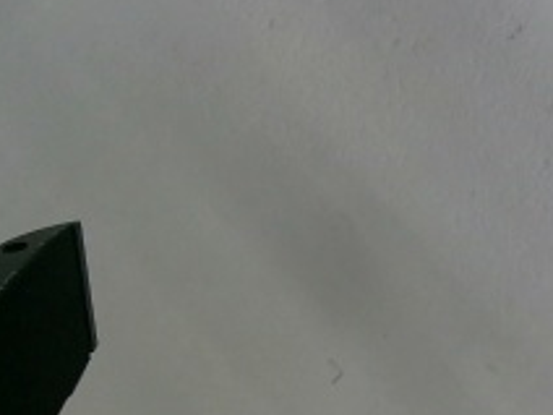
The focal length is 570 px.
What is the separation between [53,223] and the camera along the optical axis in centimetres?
19.2

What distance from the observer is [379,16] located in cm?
18.2

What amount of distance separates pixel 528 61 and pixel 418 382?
0.370 ft

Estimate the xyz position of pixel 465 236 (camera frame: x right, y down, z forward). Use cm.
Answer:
(6.3, 1.0, 18.7)

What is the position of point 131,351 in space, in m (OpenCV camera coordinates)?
(-0.049, 0.049, 0.195)

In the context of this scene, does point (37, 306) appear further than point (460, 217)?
No

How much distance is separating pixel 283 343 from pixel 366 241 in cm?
4.5

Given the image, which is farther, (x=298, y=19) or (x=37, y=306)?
(x=298, y=19)

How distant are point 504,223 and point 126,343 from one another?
0.134 m

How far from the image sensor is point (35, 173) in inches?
7.48

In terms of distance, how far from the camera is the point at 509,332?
190 millimetres

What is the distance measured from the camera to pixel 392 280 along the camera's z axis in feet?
0.621

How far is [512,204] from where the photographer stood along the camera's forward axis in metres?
0.186

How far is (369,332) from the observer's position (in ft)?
0.627

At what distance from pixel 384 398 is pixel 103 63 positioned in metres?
0.146

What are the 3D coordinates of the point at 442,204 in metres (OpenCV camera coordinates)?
(0.055, -0.001, 0.187)

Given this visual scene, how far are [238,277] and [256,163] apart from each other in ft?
0.128

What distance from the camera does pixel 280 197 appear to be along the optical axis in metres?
0.188

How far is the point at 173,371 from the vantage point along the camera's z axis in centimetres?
19.5

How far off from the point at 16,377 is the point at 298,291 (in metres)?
0.122
